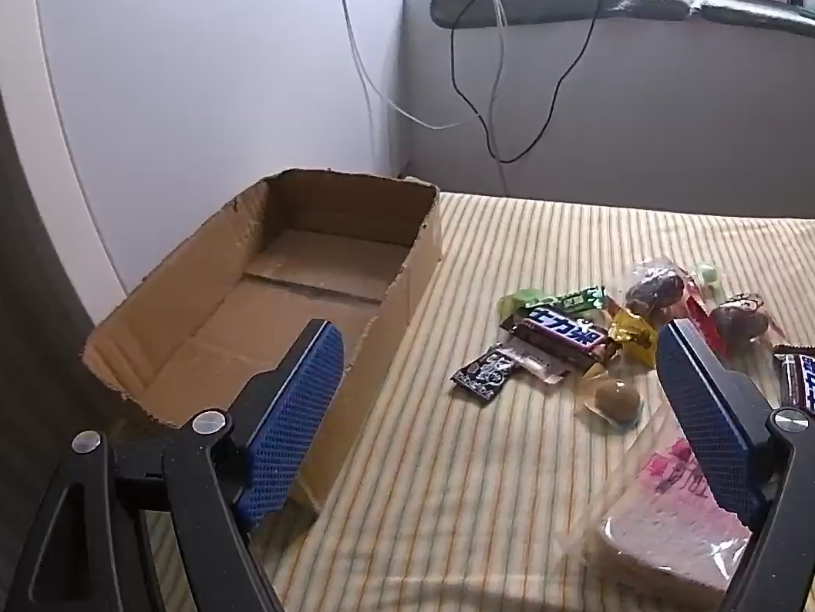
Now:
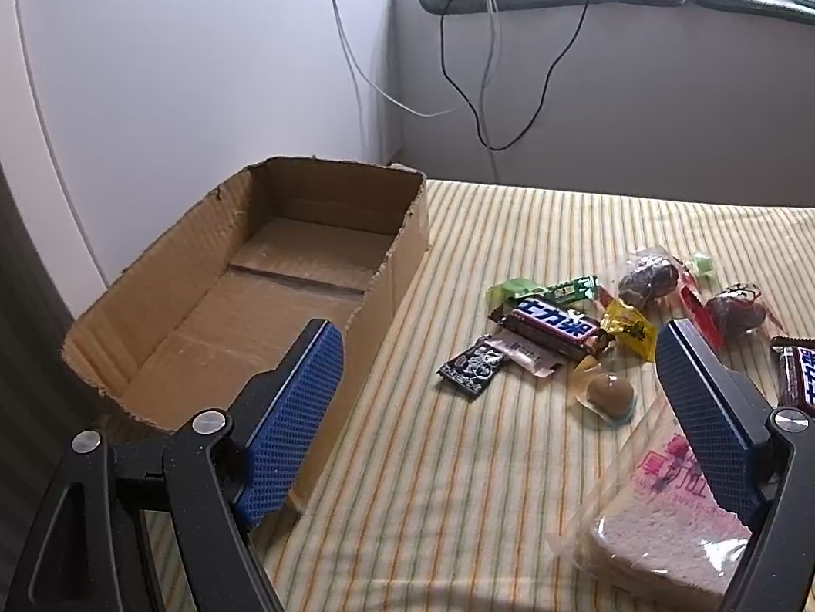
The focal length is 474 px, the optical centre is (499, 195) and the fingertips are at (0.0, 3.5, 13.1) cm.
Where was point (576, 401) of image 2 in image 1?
[584, 407]
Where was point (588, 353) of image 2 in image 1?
[596, 361]
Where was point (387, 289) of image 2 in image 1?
[402, 299]
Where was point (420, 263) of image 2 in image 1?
[433, 273]
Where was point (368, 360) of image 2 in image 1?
[383, 368]
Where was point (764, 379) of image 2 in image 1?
[765, 383]
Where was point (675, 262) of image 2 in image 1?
[680, 273]
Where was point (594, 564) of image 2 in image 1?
[600, 561]
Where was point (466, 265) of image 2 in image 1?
[478, 276]
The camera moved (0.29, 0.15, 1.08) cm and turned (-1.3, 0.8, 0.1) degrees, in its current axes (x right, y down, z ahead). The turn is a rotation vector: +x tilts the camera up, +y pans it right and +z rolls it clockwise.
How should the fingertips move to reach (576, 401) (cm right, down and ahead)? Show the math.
Same point in image 1: (584, 407)
Lens distortion: too large to triangulate
Depth by eye ~ 25.6 cm
Right of the camera ~ 4.5 cm
Down from the camera ~ 12.0 cm
From the fingertips = (right, down, depth) - fingertips = (4.5, 12.0, 25.6) - (0.0, 3.5, 13.1) = (4.5, 8.5, 12.5) cm
Between the fingers? no
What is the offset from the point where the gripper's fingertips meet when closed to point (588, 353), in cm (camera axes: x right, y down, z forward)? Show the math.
Same point in image 1: (596, 361)
Lens distortion: small
Without the rotation = (596, 361) rotated by (1.3, -0.8, -0.1) degrees = (589, 348)
Shift in y = 348 - 353 = -5 px, too small to triangulate
Depth by eye ~ 27.1 cm
Right of the camera ~ 5.4 cm
Down from the camera ~ 9.5 cm
From the fingertips = (right, down, depth) - fingertips = (5.4, 9.5, 27.1) - (0.0, 3.5, 13.1) = (5.4, 6.0, 14.0) cm
Between the fingers? no
